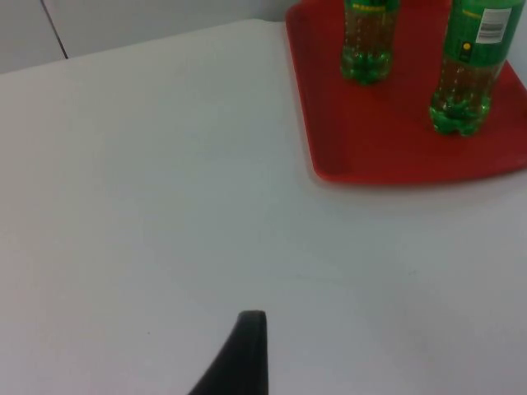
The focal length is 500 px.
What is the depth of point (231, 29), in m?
0.731
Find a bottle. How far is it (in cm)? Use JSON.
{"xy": [482, 25], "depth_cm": 45.4}
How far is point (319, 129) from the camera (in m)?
0.573
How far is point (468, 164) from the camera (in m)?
0.525
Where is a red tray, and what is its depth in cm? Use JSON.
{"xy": [372, 135], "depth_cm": 56.6}
